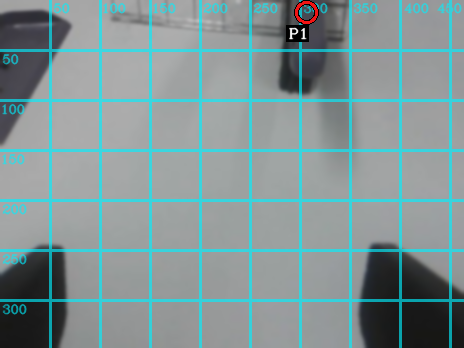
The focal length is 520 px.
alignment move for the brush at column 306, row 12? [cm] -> right by 8.5 and up by 2.0
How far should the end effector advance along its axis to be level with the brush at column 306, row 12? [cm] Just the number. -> 34.6
